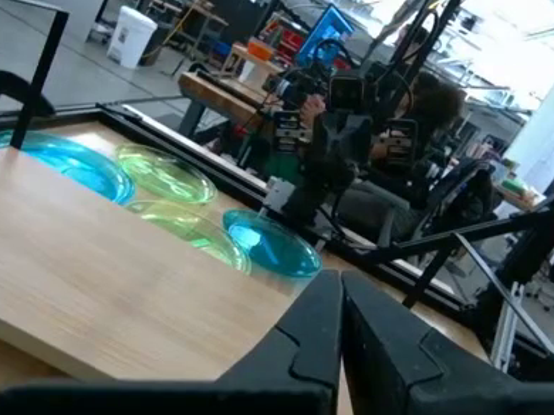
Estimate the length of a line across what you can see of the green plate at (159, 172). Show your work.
True size ≈ 15.1 cm
Edge pixels: (117, 151), (211, 198)
Size in pixels = √((211 - 117)² + (198 - 151)²) = 105 px
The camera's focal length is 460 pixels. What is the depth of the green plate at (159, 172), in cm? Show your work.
Depth = focal length · true size / size in pixels = 460 · 15.1 / 105 = 66.2 cm
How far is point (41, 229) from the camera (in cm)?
34.2
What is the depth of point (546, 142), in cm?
433.6
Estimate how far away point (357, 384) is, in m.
0.09
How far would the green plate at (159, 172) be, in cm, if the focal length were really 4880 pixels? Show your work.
Depth = focal length · true size / size in pixels = 4880 · 15.1 / 105 = 701.8 cm
